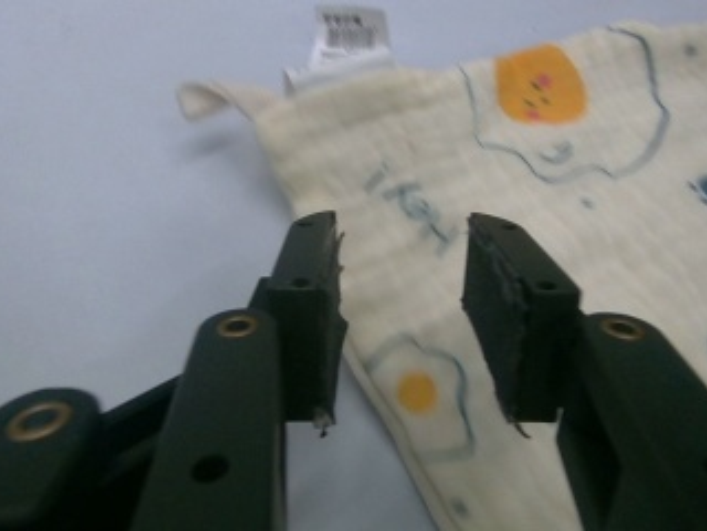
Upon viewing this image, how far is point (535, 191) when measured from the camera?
15.0cm

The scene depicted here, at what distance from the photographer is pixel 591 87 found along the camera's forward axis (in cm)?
17.2

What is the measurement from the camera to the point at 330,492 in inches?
4.24

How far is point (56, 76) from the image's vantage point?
0.179m

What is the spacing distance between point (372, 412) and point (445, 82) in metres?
0.114

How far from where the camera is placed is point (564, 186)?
0.151 meters

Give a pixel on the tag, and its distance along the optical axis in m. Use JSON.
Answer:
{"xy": [350, 27], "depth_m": 0.192}

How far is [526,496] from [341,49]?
0.534ft

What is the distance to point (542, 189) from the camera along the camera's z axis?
150 mm

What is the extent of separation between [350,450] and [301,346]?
0.044m

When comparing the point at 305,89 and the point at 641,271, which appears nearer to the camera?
the point at 641,271

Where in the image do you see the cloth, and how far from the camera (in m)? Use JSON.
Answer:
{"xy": [610, 167], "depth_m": 0.155}

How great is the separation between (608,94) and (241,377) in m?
0.170

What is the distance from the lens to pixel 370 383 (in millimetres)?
119

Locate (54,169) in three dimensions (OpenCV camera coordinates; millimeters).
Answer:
(-96, -31, 156)

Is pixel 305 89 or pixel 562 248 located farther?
pixel 305 89

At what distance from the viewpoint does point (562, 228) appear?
142 millimetres

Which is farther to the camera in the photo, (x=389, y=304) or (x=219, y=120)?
(x=219, y=120)

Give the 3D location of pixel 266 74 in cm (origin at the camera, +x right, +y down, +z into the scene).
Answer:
(-3.2, -7.1, 17.9)
